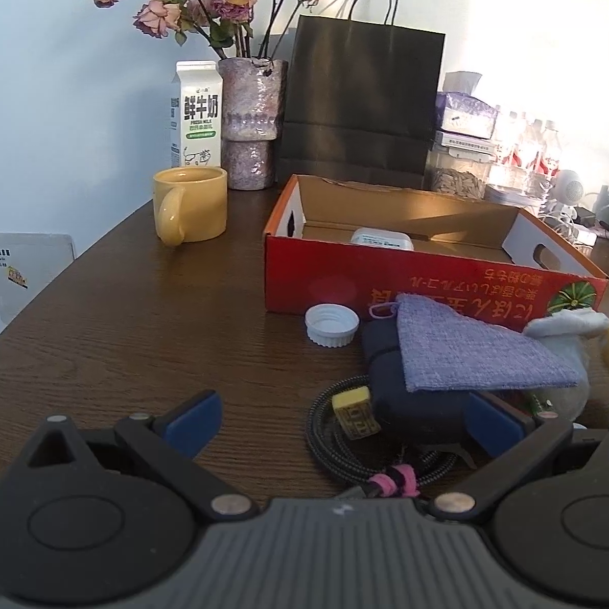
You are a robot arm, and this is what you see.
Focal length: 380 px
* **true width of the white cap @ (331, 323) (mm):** 41
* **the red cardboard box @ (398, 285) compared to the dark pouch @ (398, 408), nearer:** dark pouch
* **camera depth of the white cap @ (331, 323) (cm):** 29.9
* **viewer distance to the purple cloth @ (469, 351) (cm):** 21.8
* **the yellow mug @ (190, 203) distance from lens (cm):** 40.6
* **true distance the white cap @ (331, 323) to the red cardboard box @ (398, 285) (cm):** 6.2
